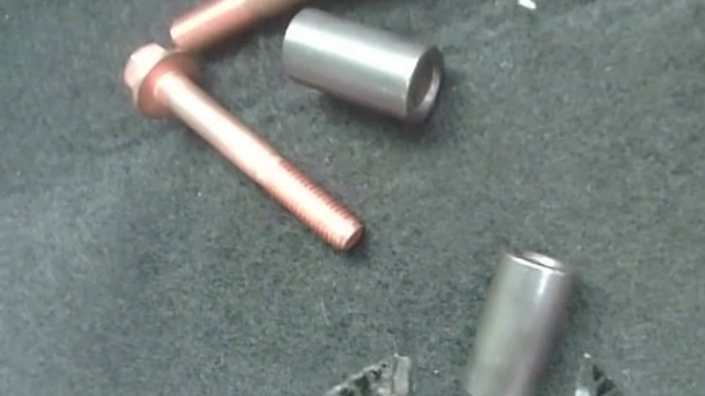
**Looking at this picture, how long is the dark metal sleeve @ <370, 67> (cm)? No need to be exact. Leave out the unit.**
4

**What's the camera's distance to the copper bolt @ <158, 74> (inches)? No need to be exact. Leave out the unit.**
7

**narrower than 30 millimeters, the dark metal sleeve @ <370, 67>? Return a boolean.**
true

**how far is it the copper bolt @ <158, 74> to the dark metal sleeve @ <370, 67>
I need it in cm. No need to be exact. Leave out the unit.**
7

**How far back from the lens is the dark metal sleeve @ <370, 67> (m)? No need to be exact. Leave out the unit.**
0.15

